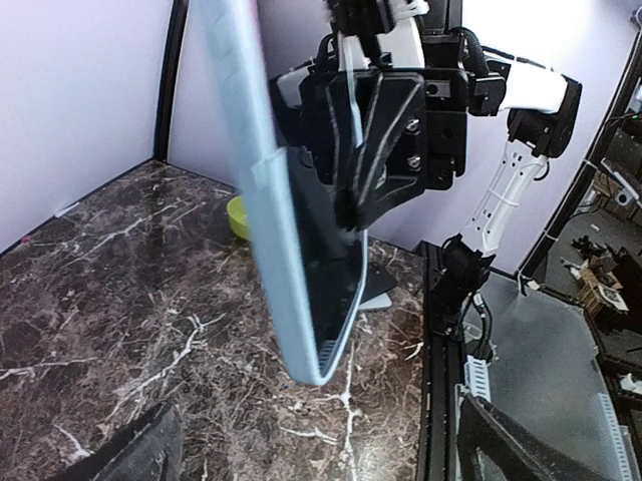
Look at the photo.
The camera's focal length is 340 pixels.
Q: Which is at a greater distance from the camera, the spot at pixel (262, 189) or the spot at pixel (565, 376)?
A: The spot at pixel (565, 376)
Q: Which is at a greater distance from the camera, the spot at pixel (502, 256) or the spot at pixel (479, 67)?
A: The spot at pixel (502, 256)
Q: Which is at a greater distance from the camera, the spot at pixel (283, 231) or the spot at pixel (25, 183)?
A: The spot at pixel (25, 183)
Q: Estimate the distance between the camera and the spot at pixel (561, 426).
A: 43.3 centimeters
